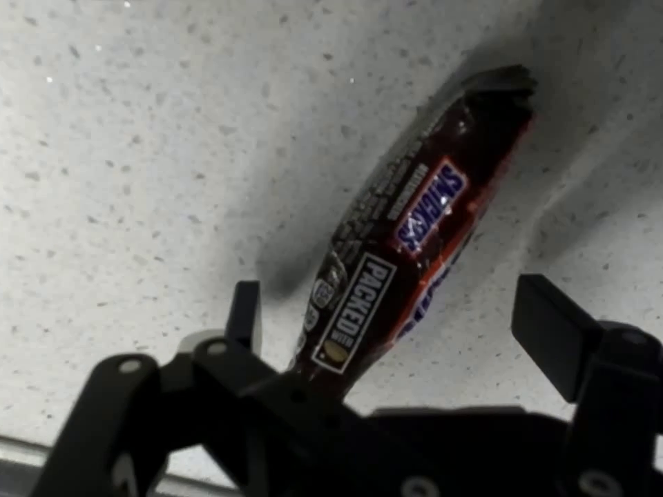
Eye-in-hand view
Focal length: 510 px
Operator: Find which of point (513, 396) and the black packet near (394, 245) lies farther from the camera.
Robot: point (513, 396)
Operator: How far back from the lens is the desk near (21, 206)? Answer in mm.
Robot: 132
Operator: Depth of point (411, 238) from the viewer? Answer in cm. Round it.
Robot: 13
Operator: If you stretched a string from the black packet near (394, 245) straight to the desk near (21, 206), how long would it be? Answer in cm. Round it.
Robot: 10
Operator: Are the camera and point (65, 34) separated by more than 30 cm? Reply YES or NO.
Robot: NO
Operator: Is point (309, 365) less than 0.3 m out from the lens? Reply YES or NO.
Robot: YES
